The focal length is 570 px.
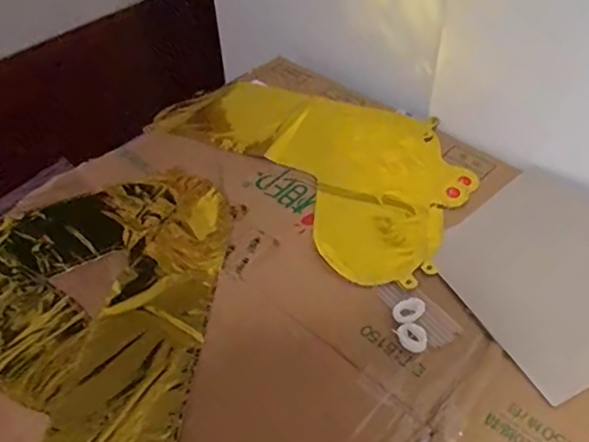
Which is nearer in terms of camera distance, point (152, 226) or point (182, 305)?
point (182, 305)

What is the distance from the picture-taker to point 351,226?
591 mm

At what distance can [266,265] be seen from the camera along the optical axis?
56.4 cm

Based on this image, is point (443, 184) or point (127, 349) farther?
point (443, 184)

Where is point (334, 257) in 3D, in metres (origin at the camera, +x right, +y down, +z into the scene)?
(0.040, 0.036, 0.564)

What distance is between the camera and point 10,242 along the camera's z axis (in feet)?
1.97

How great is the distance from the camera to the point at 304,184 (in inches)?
25.24

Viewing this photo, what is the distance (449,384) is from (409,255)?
134mm

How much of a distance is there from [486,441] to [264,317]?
0.21 m

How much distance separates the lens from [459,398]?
461 mm

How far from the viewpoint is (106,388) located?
481 mm

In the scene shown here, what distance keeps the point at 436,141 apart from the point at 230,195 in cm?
26.4

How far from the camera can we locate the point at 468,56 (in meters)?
0.66

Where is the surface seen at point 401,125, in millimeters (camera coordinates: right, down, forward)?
(136, -122, 727)

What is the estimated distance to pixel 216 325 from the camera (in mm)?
511

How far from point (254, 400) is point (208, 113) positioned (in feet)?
1.34

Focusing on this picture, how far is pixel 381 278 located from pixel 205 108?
35.7cm

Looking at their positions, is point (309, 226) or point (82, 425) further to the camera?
point (309, 226)

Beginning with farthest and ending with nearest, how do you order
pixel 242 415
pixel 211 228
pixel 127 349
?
pixel 211 228, pixel 127 349, pixel 242 415

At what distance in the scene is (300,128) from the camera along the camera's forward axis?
0.71 metres

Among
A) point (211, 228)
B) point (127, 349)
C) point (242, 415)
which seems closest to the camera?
point (242, 415)

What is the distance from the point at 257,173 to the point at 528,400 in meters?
0.36

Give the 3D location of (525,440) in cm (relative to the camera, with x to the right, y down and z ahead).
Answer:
(17.7, 16.8, 43.8)
